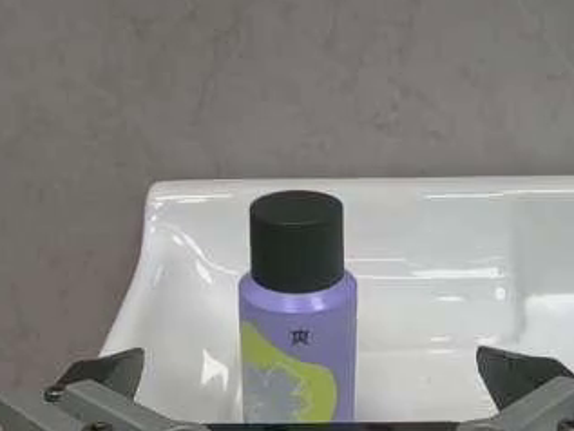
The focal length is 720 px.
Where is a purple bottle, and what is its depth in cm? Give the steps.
Pixel: (297, 292)
Edge pixels: (239, 306), (355, 306)
Apparent size = 355 - 239 = 116 px
Real size ≈ 4.2 cm
Depth = focal length × real size / apparent size = 720 × 4.2 / 116 = 26.1 cm
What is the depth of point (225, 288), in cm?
40.8
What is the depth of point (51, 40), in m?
0.418
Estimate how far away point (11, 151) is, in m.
0.444
